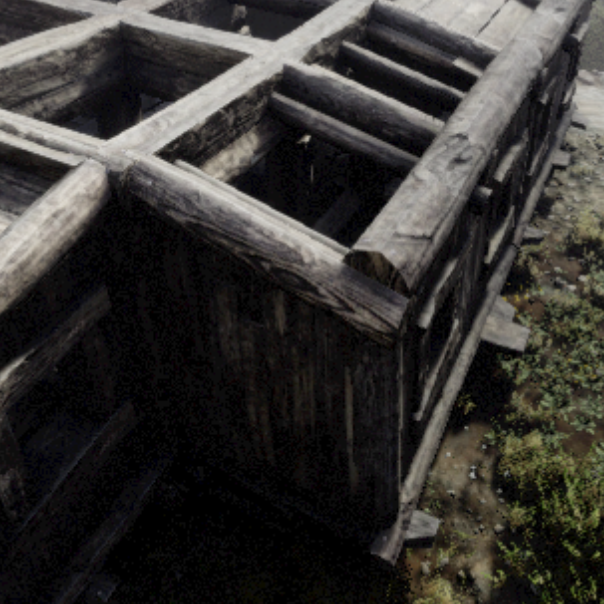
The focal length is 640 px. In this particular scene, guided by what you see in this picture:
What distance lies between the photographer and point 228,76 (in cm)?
588

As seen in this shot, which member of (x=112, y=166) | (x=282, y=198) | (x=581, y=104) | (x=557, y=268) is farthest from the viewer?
(x=581, y=104)

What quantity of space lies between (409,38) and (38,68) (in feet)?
13.7

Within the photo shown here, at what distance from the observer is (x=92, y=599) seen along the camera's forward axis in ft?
19.4

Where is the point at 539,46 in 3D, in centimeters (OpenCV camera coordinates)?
(283, -306, 697)

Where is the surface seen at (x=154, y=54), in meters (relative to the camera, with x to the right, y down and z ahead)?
(-1.61, -2.77, 6.96)

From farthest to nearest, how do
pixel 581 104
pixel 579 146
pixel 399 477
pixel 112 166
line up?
1. pixel 581 104
2. pixel 579 146
3. pixel 399 477
4. pixel 112 166

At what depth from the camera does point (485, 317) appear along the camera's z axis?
25.9ft

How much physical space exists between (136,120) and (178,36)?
1.40 metres

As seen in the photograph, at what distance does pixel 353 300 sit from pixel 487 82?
3.17m

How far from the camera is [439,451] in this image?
24.0ft

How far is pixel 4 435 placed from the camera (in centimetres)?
476

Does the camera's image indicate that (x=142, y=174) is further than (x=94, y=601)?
No

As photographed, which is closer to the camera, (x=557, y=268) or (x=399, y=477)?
(x=399, y=477)

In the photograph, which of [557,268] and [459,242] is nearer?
[459,242]

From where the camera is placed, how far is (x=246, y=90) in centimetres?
573

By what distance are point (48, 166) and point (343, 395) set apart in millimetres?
2815

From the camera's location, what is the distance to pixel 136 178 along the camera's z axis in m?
4.81

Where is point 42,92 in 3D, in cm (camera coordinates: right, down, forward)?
(-256, -214, 648)

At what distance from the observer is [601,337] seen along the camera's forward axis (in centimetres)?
833

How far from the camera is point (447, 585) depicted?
603 cm

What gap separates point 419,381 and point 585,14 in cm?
784

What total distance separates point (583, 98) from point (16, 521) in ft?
44.9
